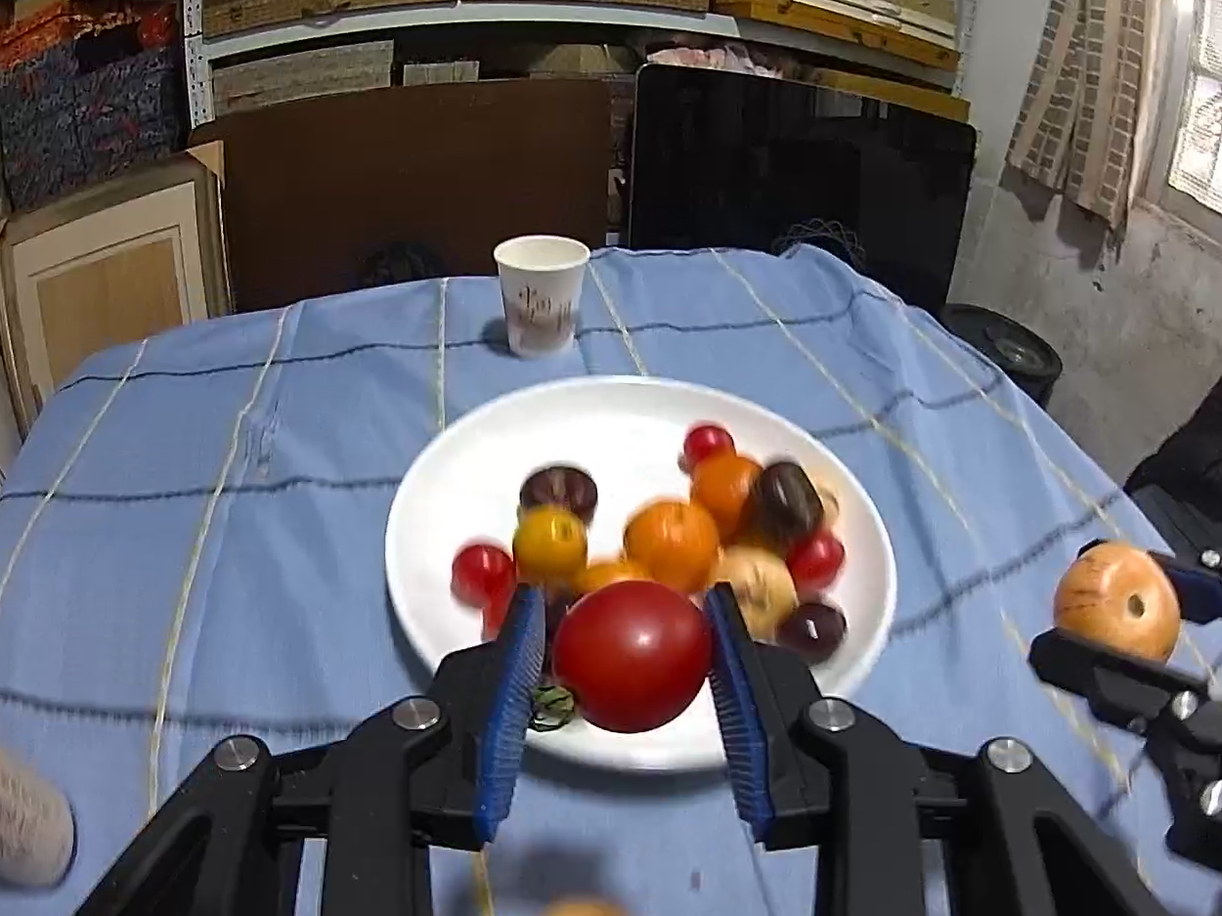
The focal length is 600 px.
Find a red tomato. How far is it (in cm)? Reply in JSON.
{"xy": [634, 656], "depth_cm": 10.2}
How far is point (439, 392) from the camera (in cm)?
42.6
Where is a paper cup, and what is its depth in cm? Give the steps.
Position in the image: (542, 294)
Opposite edges: (502, 300), (582, 287)
Span in the image = √((582 - 502)² + (300 - 287)²) = 81 px
Real span ≈ 6.1 cm
Distance from the camera = focal length · real span / span in the image = 600 · 6.1 / 81 = 45.2 cm
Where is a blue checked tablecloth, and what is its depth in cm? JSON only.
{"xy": [239, 495], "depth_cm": 32.6}
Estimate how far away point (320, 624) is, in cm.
26.5
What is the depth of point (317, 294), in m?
1.11
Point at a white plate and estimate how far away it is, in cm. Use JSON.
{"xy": [434, 485], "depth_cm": 31.0}
